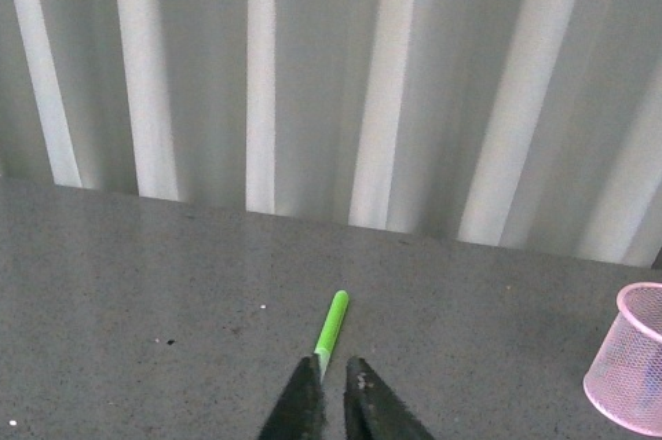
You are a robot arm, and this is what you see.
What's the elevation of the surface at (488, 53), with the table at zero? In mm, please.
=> Its height is 229 mm.
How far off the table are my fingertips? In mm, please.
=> I'd estimate 269 mm.
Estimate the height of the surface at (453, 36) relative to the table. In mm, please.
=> Its height is 246 mm.
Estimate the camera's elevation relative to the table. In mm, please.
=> The camera is at 340 mm.
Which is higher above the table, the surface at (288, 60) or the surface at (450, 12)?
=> It's the surface at (450, 12).
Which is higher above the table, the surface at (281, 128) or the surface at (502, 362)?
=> It's the surface at (281, 128).
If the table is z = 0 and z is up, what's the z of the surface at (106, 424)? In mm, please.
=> It's 0 mm up.
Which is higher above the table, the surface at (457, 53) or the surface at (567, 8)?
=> The surface at (567, 8) is higher.
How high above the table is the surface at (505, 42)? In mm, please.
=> It's 243 mm up.
